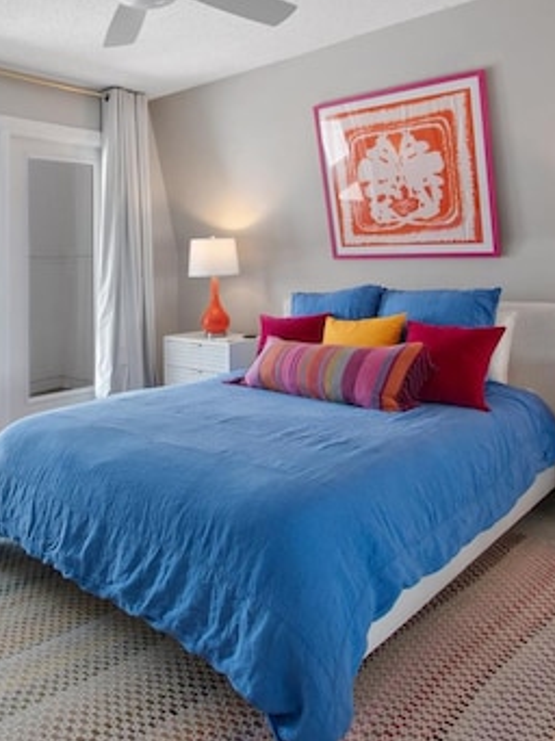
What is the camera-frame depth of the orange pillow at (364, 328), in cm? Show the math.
Edges: (323, 334), (404, 330)
Physical span across the view ≈ 38.1 cm
Apparent span = sqrt((404 - 323)^2 + (334 - 330)^2) = 81 px
Focal length ≈ 650 px
Depth = focal length * physical span / apparent span = 650 * 38.1 / 81 = 305.7 cm
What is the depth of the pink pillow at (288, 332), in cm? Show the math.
Edges: (258, 334), (323, 333)
Physical span across the view ≈ 33.8 cm
Apparent span = sqrt((323 - 258)^2 + (334 - 333)^2) = 65 px
Depth = focal length * physical span / apparent span = 650 * 33.8 / 65 = 338.0 cm
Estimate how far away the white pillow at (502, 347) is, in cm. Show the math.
Edges: (507, 310), (497, 382)
Physical span across the view ≈ 34.1 cm
Apparent span = sqrt((507 - 497)^2 + (382 - 310)^2) = 73 px
Depth = focal length * physical span / apparent span = 650 * 34.1 / 73 = 303.6 cm
